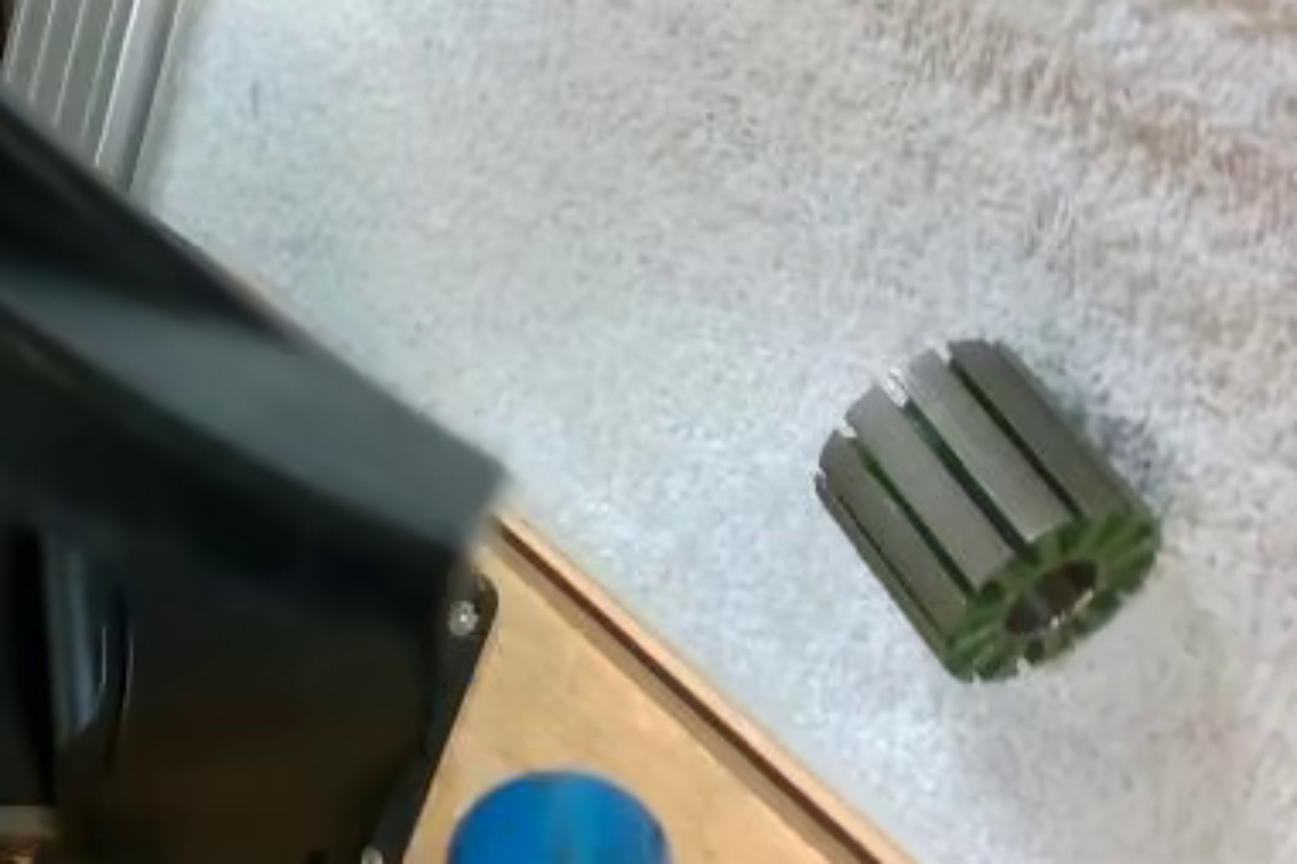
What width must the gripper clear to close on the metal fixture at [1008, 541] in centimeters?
3.8 cm
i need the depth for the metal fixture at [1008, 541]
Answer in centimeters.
31.9 cm
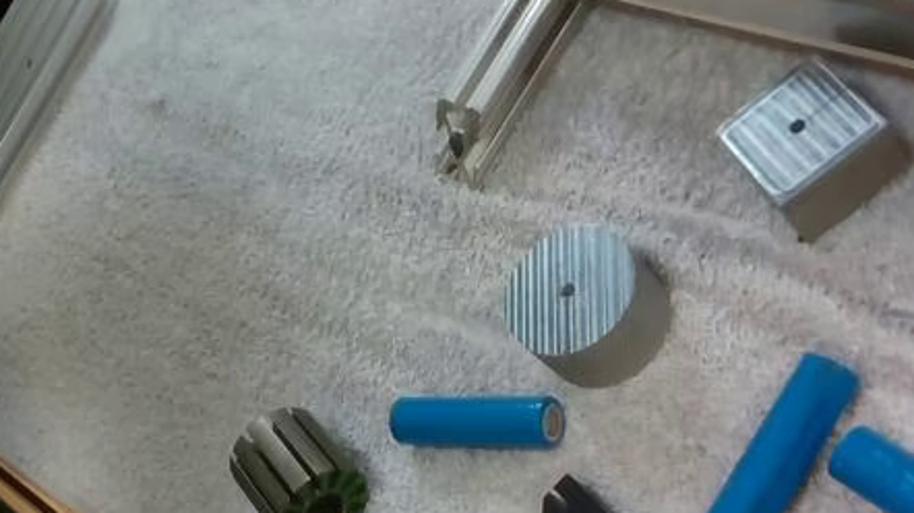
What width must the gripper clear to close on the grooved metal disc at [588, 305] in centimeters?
5.5 cm
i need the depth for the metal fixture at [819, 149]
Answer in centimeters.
39.3 cm
